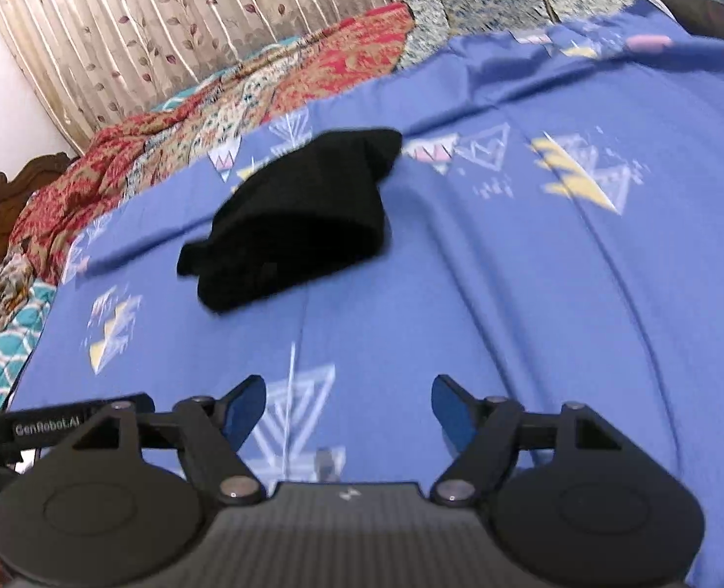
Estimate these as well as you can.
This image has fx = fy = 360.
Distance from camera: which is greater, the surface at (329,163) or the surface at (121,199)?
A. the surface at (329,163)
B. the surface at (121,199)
B
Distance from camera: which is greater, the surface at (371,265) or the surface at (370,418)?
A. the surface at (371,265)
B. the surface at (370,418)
A
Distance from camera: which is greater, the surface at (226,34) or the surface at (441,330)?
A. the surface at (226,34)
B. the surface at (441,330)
A
